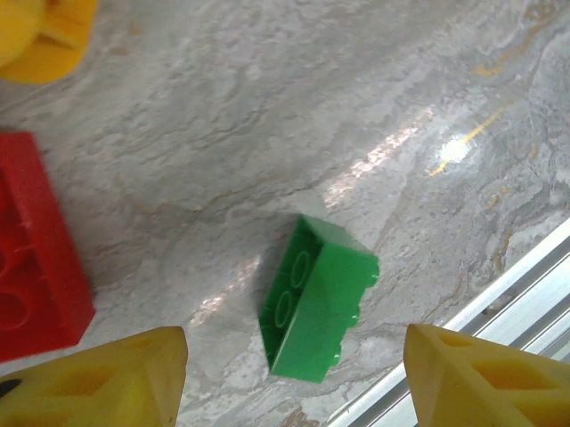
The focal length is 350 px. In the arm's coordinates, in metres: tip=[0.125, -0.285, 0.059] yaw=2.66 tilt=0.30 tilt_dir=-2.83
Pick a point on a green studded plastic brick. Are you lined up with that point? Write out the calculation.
Green studded plastic brick: pixel (327, 270)
Spot straight below the gripper: (278, 301)
Gap right in the picture ≈ 0.014 m
Gap up in the picture ≈ 0.015 m
Picture right, in the arm's axes = (cos(yaw), sin(yaw)) = (cos(2.66), sin(2.66)) = (-0.886, 0.463)
Picture up, in the arm's axes = (-sin(yaw), cos(yaw)) = (-0.463, -0.886)
Move = gap right × picture right + gap up × picture up = 0.014 × (-0.886, 0.463) + 0.015 × (-0.463, -0.886) = (-0.019, -0.007) m
New position = tip + move = (0.125, -0.285) + (-0.019, -0.007) = (0.106, -0.292) m
Distance to move = √((-0.019)² + (-0.007)²) = 0.02025 m
Lined up (within 0.02 m)? 0.02025 ≥ 0.02, so no
